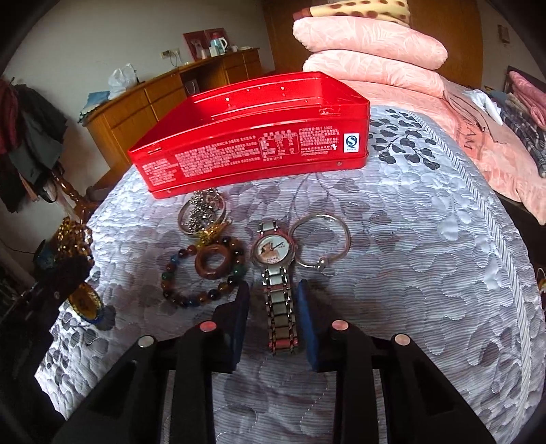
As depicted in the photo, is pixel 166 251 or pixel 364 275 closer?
pixel 364 275

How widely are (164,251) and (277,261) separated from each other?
0.103 metres

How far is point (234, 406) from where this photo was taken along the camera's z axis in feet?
0.281

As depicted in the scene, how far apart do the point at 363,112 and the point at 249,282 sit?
0.166 meters

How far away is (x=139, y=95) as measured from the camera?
1056 mm

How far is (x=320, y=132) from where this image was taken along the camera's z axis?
0.539 feet

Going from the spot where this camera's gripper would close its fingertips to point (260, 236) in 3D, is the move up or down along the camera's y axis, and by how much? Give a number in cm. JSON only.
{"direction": "up", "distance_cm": 3.4}

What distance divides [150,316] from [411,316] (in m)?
0.177

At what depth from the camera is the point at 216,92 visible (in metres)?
0.312

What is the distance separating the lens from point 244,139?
0.557ft

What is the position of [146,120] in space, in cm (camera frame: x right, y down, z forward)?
(-95.8, -84.6, 120.4)

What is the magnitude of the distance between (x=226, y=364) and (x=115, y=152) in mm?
1707

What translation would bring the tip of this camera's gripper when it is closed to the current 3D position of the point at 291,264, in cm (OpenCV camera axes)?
(1.1, -1.5, 1.0)

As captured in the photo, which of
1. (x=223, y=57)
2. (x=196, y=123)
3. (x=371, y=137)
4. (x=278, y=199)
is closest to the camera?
(x=278, y=199)

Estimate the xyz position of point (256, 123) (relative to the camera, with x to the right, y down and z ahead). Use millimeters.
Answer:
(-14, -91, 158)

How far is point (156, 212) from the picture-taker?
0.206 m

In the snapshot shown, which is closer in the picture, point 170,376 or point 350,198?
point 170,376

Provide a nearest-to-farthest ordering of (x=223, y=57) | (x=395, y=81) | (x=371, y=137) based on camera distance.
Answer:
1. (x=371, y=137)
2. (x=395, y=81)
3. (x=223, y=57)

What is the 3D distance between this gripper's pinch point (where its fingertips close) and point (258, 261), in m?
0.023

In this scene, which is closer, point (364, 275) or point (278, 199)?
point (364, 275)

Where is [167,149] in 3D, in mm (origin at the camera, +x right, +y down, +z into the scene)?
(-101, -79, 171)

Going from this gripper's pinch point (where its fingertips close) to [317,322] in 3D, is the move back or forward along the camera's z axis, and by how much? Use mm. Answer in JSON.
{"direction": "back", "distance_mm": 51}

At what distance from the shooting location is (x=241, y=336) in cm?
8.6

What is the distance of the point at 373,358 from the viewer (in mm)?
61

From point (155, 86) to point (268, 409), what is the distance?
1.862 m

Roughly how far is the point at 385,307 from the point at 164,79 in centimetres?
191.1

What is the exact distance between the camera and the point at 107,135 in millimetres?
1028
